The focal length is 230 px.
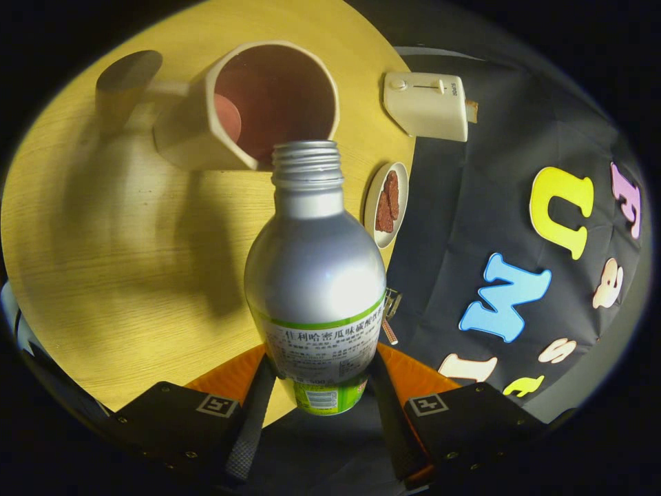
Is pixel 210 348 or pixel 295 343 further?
pixel 210 348

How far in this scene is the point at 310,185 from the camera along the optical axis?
7.7cm

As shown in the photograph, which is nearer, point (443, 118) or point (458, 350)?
point (443, 118)

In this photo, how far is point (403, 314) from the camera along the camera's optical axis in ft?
2.485

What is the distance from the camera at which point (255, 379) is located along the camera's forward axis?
9.2 centimetres

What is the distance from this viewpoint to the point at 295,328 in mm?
80

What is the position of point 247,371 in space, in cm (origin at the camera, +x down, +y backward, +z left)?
(7.5, -9.7, 4.4)

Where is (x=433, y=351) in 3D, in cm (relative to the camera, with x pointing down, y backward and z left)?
(44.5, -70.6, -39.4)

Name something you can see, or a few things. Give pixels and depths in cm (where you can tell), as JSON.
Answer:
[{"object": "uncapped bottle", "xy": [316, 275], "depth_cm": 7.5}, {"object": "worktop", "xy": [107, 262]}]

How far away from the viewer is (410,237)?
72.5 cm

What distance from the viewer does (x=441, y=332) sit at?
692 mm

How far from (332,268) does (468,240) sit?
71.4 centimetres

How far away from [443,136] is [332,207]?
51.7 cm

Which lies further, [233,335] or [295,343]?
[233,335]

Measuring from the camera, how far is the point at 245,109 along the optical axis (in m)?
0.155

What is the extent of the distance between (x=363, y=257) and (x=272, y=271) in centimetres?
3.4

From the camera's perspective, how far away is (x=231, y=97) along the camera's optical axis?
14.3cm
